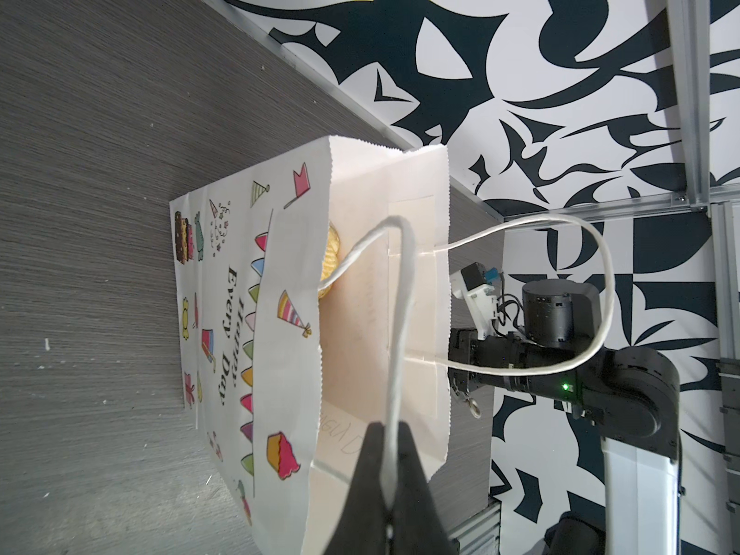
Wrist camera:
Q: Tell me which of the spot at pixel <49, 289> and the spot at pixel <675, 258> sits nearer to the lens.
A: The spot at pixel <49, 289>
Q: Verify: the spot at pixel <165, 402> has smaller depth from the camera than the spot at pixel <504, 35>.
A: Yes
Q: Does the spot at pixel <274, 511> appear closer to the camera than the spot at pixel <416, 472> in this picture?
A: No
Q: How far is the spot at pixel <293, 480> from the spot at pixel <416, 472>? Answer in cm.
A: Roughly 10.9 centimeters
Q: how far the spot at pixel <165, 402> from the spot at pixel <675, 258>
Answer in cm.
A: Roughly 96.4 centimeters
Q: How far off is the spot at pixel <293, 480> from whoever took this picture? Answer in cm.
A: Roughly 15.8 centimeters
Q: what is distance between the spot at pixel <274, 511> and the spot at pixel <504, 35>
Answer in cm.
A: Roughly 52.7 centimeters
